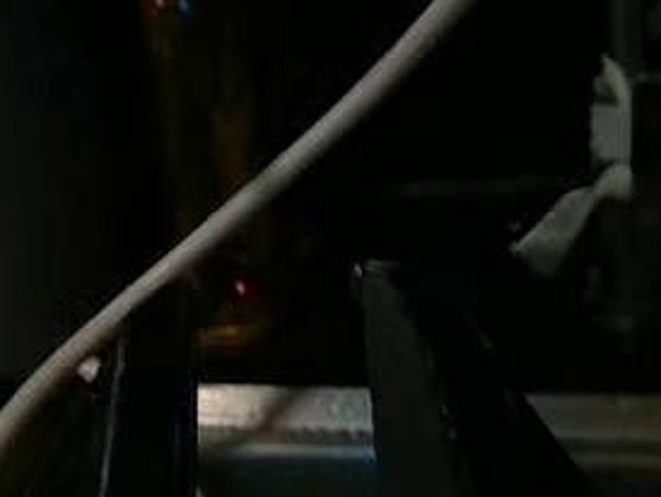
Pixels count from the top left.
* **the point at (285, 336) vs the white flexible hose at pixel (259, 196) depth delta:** 0.09 m
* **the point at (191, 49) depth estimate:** 0.42 m
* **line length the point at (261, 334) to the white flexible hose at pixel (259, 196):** 0.11 m
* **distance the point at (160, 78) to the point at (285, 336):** 0.14 m
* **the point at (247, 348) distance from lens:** 0.48 m
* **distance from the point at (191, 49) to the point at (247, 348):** 0.15 m
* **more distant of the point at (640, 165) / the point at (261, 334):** the point at (261, 334)
